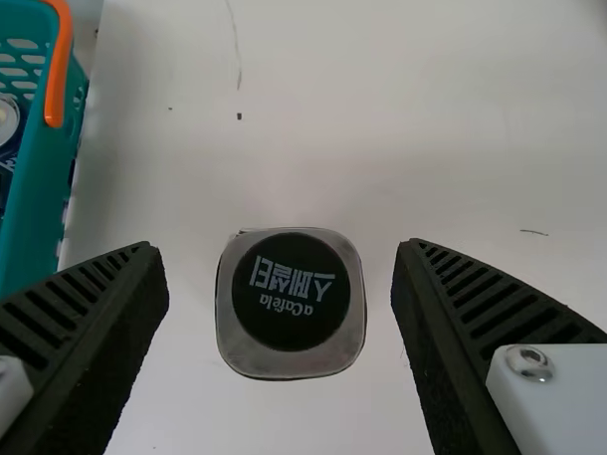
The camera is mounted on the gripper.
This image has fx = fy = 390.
Q1. Give me the range from the camera to pixel x=552, y=227.
A1. 308 millimeters.

Q2. In the actual world, pixel x=164, y=231 is how far from pixel x=99, y=412?
A2. 232 millimeters.

Q3. How far off is pixel x=371, y=445 from whoever took this picture?
A3. 266 millimeters.

